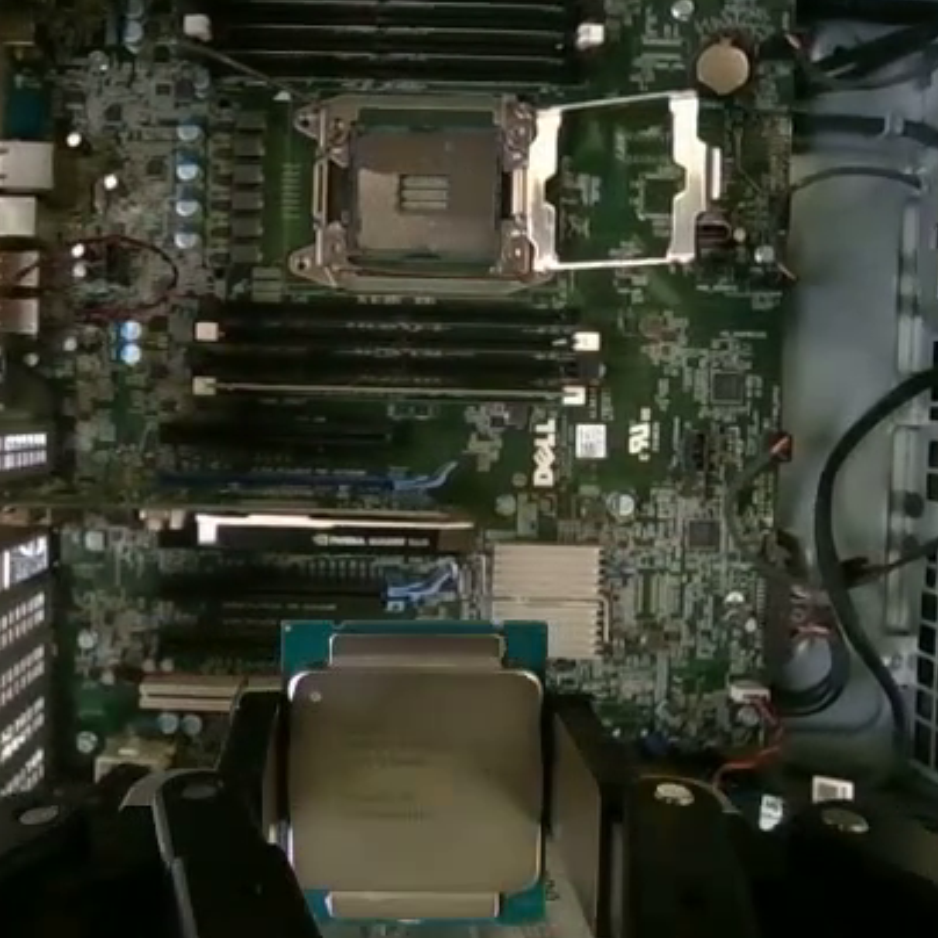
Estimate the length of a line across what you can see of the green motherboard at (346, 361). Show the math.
True span ~ 29.2 cm
Edge pixels: (42, 361), (778, 361)
Span in the image = 778 - 42 = 736 px
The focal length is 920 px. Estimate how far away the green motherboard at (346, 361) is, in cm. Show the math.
Depth = focal length * true span / span in the image = 920 * 29.2 / 736 = 36.5 cm
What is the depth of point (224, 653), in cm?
36.6
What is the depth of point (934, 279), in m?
0.28
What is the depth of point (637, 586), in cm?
36.6
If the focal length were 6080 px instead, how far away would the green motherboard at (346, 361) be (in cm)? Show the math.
Depth = focal length * true span / span in the image = 6080 * 29.2 / 736 = 241.2 cm
